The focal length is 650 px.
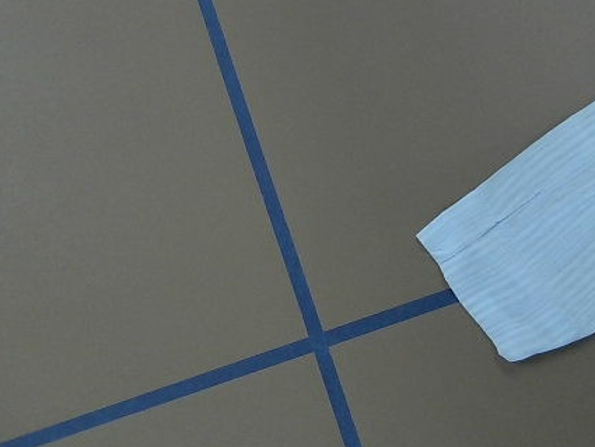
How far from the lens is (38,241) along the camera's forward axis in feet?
1.52

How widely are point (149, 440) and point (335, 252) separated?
17.3 centimetres

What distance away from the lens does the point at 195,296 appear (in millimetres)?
442

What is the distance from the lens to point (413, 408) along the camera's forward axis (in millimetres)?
414

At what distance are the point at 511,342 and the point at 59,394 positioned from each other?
0.30 m

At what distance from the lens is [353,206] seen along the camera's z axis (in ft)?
1.43

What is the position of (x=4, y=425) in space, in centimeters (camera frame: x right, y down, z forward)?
(-19.8, 13.6, 44.9)

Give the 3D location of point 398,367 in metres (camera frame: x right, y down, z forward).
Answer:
(0.064, 0.092, 0.418)

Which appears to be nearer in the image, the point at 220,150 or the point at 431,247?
the point at 431,247

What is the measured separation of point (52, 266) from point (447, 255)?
270 mm

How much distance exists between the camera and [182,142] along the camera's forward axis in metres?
0.46

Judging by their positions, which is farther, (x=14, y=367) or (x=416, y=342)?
(x=14, y=367)

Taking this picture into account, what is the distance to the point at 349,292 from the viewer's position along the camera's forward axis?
428mm

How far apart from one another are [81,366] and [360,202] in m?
0.22

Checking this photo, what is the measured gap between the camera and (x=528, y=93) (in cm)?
42.9

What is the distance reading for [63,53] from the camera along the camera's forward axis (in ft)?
1.57

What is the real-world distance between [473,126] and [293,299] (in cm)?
16.6

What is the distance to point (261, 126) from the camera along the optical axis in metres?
0.45

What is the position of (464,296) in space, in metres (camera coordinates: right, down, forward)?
(0.107, 0.047, 0.417)

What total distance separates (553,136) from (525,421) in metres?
0.18
